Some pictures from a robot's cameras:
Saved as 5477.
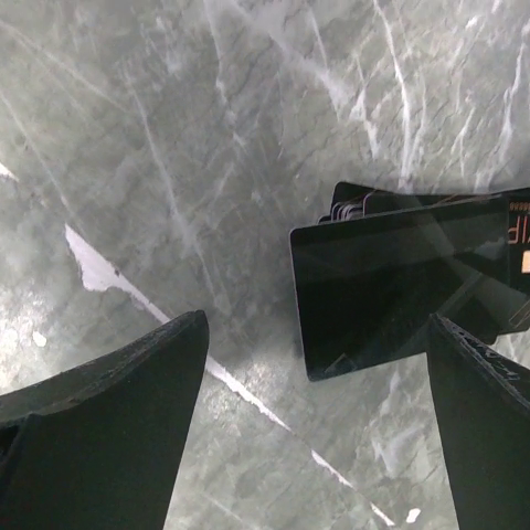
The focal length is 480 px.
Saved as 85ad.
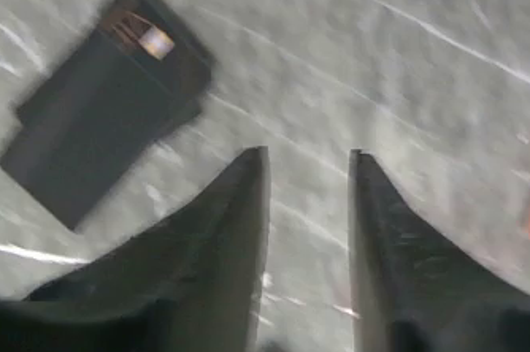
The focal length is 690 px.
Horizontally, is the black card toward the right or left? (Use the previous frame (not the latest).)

right

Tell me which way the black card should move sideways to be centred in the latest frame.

right

